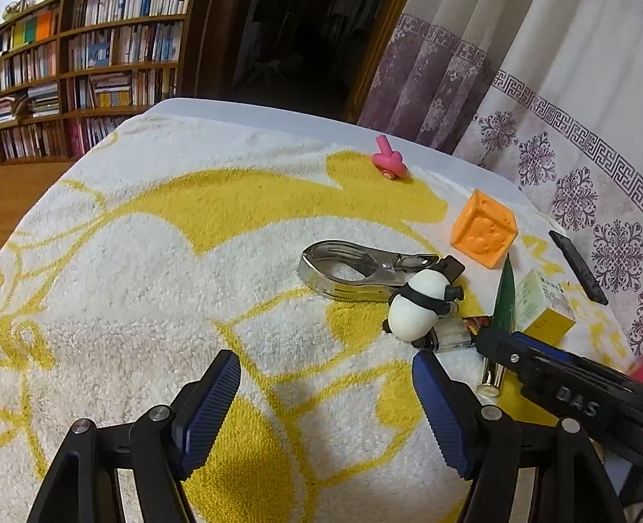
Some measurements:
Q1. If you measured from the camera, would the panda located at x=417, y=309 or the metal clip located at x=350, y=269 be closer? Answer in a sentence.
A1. The panda is nearer the lens.

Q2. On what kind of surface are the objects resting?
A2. The objects are resting on a table covered with a white and yellow patterned cloth.

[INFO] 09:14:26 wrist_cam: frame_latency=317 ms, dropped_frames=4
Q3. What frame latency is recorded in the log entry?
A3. 317 ms

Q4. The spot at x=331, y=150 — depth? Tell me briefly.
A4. About 14.4 inches from the camera.

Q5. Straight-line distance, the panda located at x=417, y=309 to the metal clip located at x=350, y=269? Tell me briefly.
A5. Straight line: 2.6 inches.

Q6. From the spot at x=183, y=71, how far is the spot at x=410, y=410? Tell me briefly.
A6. Roughly 61.6 inches.

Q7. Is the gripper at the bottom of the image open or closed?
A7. The gripper is open, with a wide gap between its two jaws.

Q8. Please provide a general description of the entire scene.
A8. A black gripper is positioned over a table covered with a white and yellow cloth, on which several small items are gathered, including an orange cube, a panda figure, a pink object and a shiny metal item. A bookcase filled with books stands in the background on the left. A light curtain with purple patterns hangs on the right.

